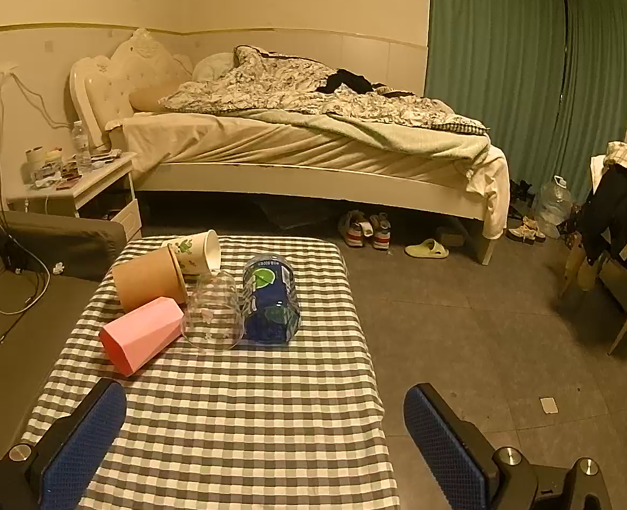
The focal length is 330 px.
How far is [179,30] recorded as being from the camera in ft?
7.304

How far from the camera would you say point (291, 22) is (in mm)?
2293

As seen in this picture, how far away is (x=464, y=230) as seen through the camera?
1839 millimetres

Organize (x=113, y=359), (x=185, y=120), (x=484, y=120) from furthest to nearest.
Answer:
1. (x=484, y=120)
2. (x=185, y=120)
3. (x=113, y=359)

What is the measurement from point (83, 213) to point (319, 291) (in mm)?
1063

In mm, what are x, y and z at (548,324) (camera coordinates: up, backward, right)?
(-291, -1286, 1152)

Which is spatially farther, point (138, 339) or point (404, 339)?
point (404, 339)

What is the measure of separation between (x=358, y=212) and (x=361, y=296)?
520 millimetres

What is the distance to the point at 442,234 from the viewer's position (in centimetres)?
174.1

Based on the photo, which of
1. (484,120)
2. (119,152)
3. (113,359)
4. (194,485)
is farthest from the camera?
(484,120)

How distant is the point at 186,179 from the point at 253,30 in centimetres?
179.4

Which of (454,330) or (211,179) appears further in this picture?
(211,179)

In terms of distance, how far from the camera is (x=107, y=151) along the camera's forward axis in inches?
52.71

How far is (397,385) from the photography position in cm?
96.6

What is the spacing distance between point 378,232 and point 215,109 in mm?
973

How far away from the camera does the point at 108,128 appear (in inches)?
51.57

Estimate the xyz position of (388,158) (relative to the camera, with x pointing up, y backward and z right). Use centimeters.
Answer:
(42.6, -140.2, 33.4)

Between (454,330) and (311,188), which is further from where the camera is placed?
(311,188)

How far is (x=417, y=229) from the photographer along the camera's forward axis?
1.821 meters

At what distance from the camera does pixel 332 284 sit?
0.517m

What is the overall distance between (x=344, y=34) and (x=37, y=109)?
92.00 inches

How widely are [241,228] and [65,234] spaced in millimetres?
1014

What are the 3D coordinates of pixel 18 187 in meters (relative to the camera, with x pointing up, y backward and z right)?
(0.314, -0.932, -1.171)
